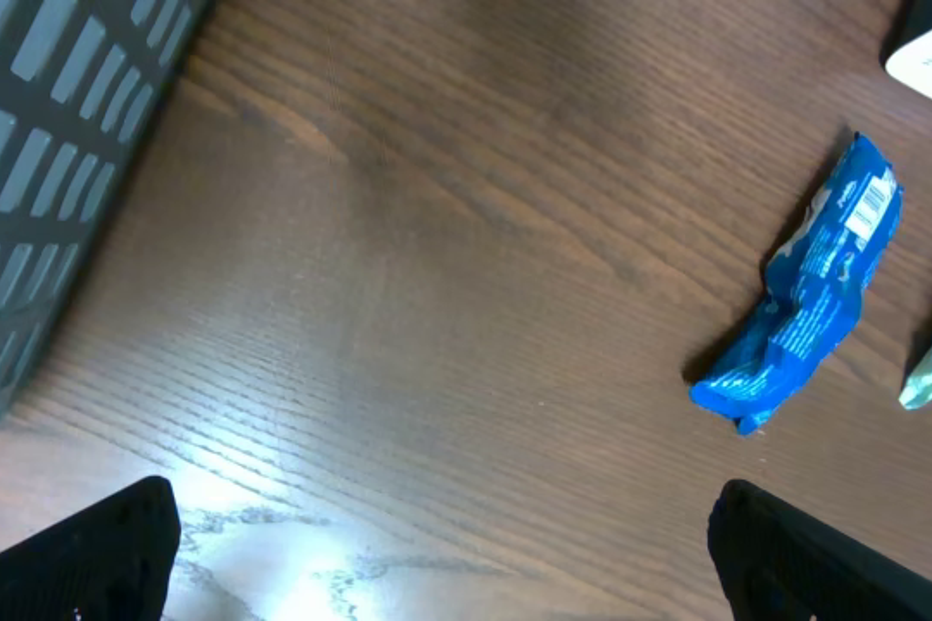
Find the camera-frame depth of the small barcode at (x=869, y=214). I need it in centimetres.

about 30.5cm

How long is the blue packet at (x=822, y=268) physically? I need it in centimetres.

about 16.4cm

